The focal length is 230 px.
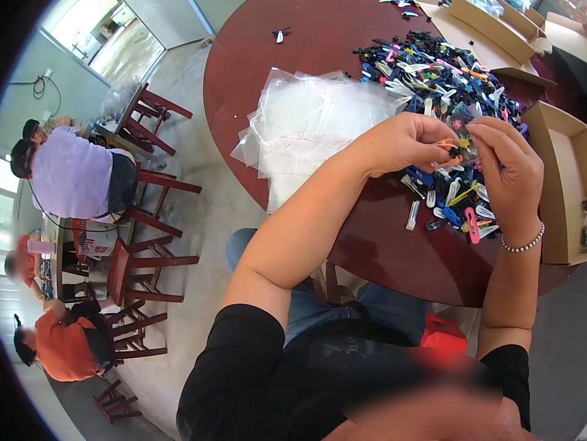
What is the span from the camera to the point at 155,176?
4.065 ft

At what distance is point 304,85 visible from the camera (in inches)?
14.13

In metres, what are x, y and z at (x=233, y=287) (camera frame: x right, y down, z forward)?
(-0.082, 0.088, 0.285)

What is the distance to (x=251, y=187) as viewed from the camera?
1.208ft

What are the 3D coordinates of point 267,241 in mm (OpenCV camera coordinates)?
(-33, 26, 282)

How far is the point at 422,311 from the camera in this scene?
0.491m

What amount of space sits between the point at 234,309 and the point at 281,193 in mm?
182

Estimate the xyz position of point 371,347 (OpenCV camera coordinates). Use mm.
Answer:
(95, 166, 246)

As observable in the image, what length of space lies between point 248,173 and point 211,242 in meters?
1.065

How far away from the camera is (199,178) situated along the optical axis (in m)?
1.437

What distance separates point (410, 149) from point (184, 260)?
1305mm

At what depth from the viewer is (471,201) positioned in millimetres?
267

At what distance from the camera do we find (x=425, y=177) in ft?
0.915

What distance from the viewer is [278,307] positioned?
286 millimetres

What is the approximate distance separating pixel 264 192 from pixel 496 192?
31.9 centimetres

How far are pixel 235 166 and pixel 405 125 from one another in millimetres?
282

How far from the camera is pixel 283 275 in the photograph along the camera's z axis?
0.946ft
